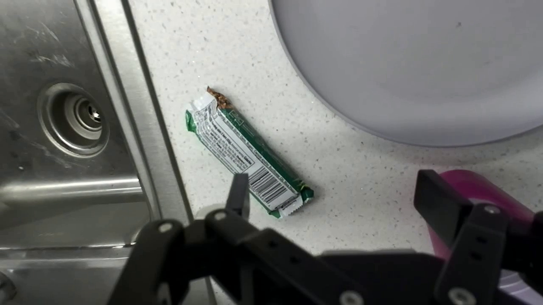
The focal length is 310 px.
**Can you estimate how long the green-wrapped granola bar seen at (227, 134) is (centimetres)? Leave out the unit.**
13

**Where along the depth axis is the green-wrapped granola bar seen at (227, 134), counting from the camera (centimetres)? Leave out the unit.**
26

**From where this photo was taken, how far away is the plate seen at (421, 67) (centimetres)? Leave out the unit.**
24

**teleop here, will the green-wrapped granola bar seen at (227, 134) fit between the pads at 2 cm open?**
no

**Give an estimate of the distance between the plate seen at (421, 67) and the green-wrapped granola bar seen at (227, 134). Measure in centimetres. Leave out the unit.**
16

